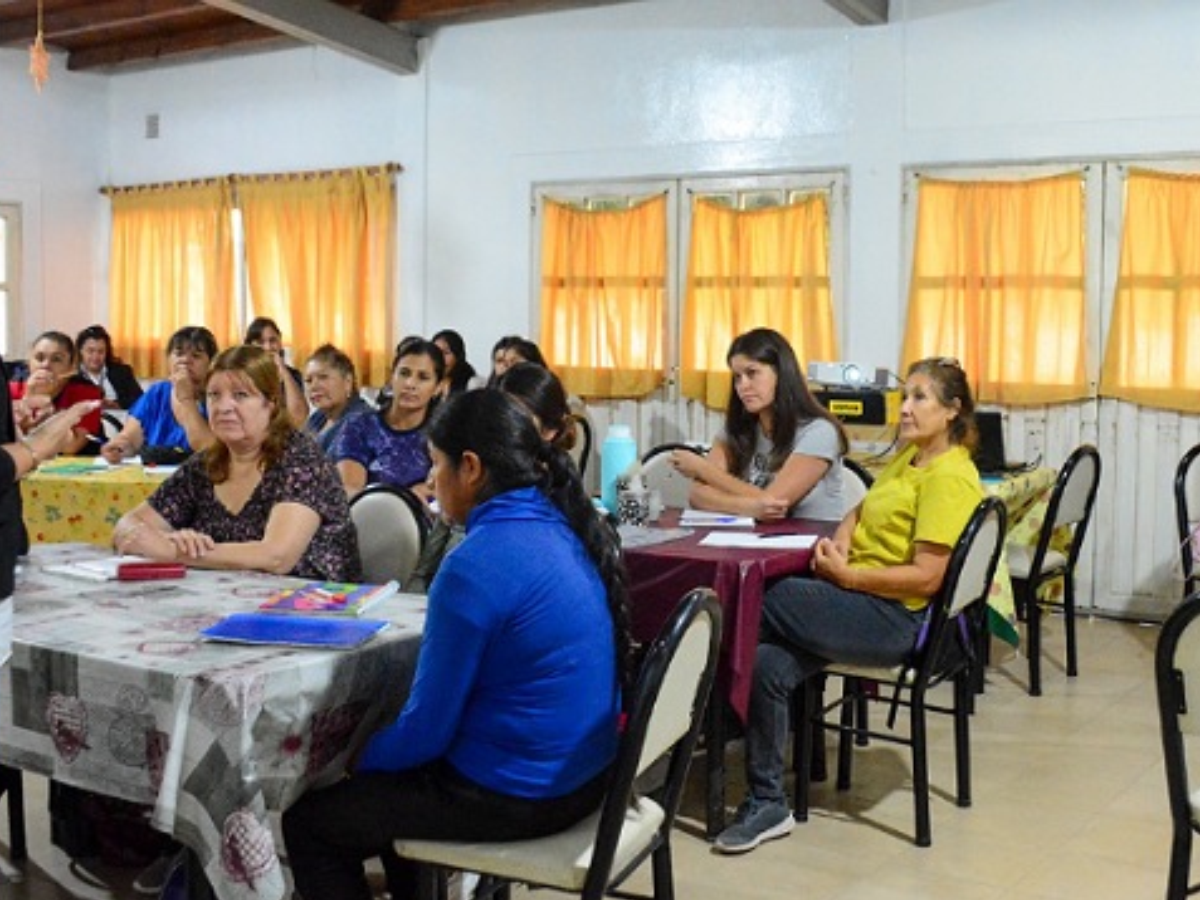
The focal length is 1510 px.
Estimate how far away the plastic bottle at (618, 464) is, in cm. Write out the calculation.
Edges: (617, 423), (615, 516)
True size ≈ 24.7 cm
Apparent size = sqrt((617 - 615)^2 + (516 - 423)^2) = 93 px
Distance from the camera = focal length * true size / apparent size = 1510 * 24.7 / 93 = 401.0 cm
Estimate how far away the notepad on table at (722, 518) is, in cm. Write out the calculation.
Edges: (680, 517), (755, 521)
True size ≈ 20.3 cm
Apparent size = sqrt((755 - 680)^2 + (521 - 517)^2) = 75 px
Distance from the camera = focal length * true size / apparent size = 1510 * 20.3 / 75 = 408.7 cm
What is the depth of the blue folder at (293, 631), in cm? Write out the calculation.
Edges: (209, 626), (376, 636)
True size ≈ 26.9 cm
Apparent size = sqrt((376 - 209)^2 + (636 - 626)^2) = 167 px
Distance from the camera = focal length * true size / apparent size = 1510 * 26.9 / 167 = 243.2 cm
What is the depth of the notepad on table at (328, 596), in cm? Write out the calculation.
Edges: (258, 610), (398, 587)
True size ≈ 25.5 cm
Apparent size = sqrt((398 - 258)^2 + (610 - 587)^2) = 142 px
Distance from the camera = focal length * true size / apparent size = 1510 * 25.5 / 142 = 271.2 cm
